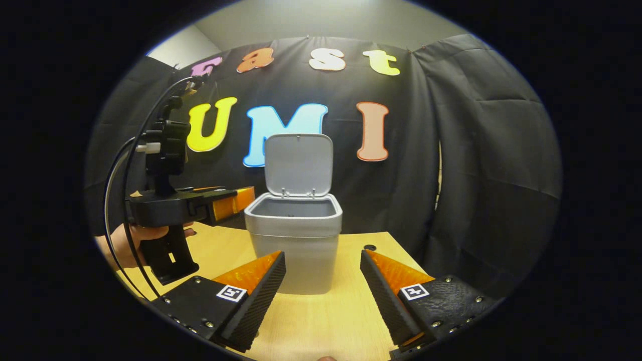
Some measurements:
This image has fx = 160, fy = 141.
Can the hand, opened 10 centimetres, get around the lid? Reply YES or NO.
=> NO.
